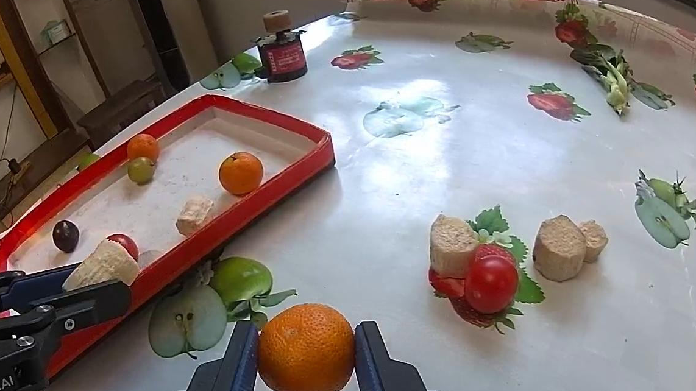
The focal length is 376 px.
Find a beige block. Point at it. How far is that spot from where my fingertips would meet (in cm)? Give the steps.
Where the fingertips would meet: at (306, 338), depth: about 12.9 cm
Beige block: at (450, 245), depth: about 19.8 cm
Forward = object depth - fingertip depth = 19.8 - 12.9 = 6.9 cm
Right of the fingertips: about 8.1 cm
Down from the fingertips: about -3.1 cm
Distance = sqrt(forward^2 + right^2 + down^2) = sqrt(6.9^2 + 8.1^2 + (-3.1)^2) = 11.1 cm
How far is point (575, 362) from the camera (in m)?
0.16
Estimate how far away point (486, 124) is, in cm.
31.5
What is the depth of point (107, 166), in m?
0.36
